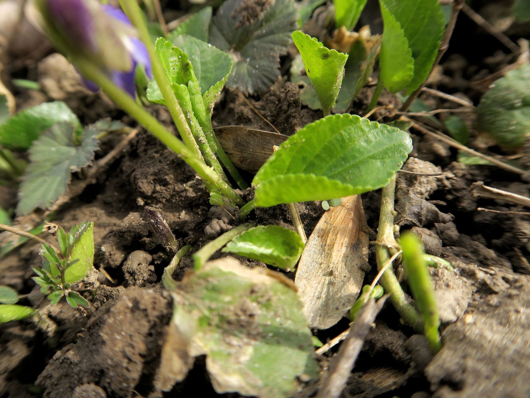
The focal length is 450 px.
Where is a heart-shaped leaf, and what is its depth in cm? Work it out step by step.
Location: (331, 161)
Edges: (252, 184), (409, 137)
Size in pixels = √((409 - 252)² + (184 - 137)²) = 164 px
Actual size ≈ 3.2 cm
Distance from the camera = focal length · actual size / size in pixels = 450 · 3.2 / 164 = 8.8 cm
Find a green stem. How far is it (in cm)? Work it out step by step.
Location: (157, 128)
Edges: (75, 58), (242, 204)
Size in pixels = √((242 - 75)² + (204 - 58)²) = 222 px
Actual size ≈ 3.9 cm
Distance from the camera = focal length · actual size / size in pixels = 450 · 3.9 / 222 = 7.9 cm
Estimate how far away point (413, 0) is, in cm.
10.3
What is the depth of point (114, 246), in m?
0.107
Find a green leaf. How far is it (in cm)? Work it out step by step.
Location: (240, 330)
Edges: (175, 296), (316, 371)
Size in pixels = √((316 - 175)² + (371 - 296)²) = 160 px
Actual size ≈ 2.8 cm
Distance from the camera = focal length · actual size / size in pixels = 450 · 2.8 / 160 = 7.9 cm
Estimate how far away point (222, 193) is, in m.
0.098
